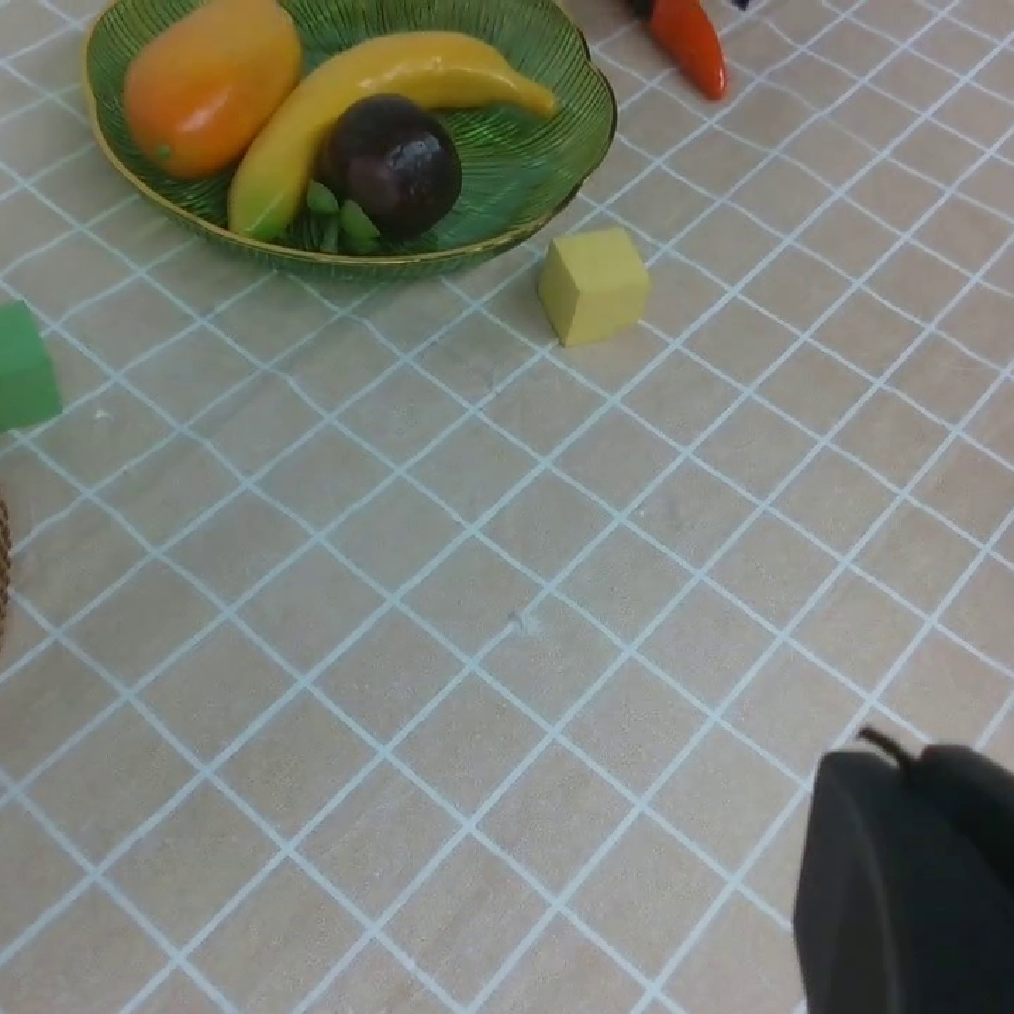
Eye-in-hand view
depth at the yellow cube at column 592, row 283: 56.2 cm
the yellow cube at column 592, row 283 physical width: 4.8 cm
